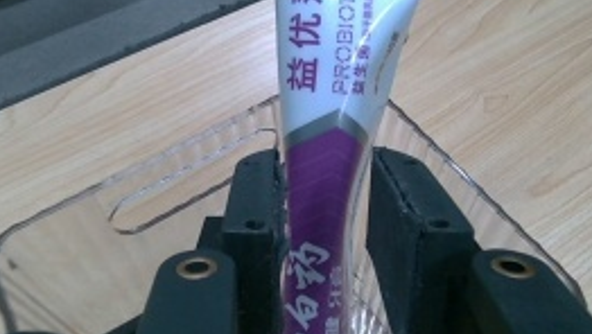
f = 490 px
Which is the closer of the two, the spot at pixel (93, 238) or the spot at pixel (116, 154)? spot at pixel (93, 238)
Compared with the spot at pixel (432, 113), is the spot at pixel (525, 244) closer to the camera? Yes.
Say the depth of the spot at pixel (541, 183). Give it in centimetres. 26.3
